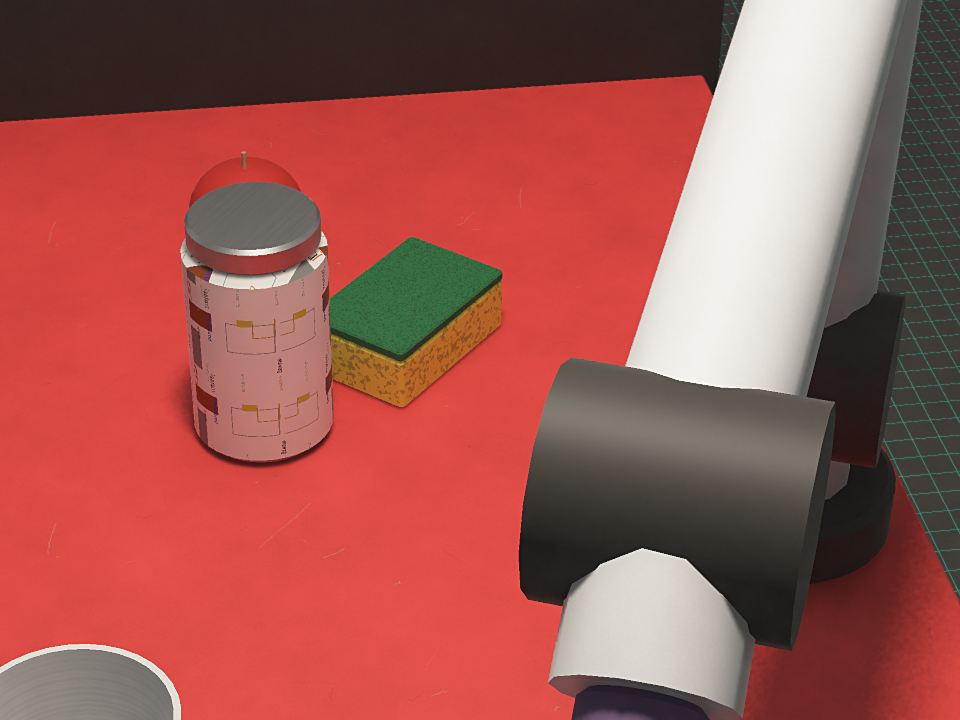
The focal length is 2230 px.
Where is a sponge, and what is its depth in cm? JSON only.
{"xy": [411, 319], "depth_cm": 122.8}
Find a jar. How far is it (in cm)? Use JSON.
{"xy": [258, 321], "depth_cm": 112.6}
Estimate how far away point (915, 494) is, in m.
2.472
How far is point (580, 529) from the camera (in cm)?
73.8
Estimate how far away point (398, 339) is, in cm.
121.3
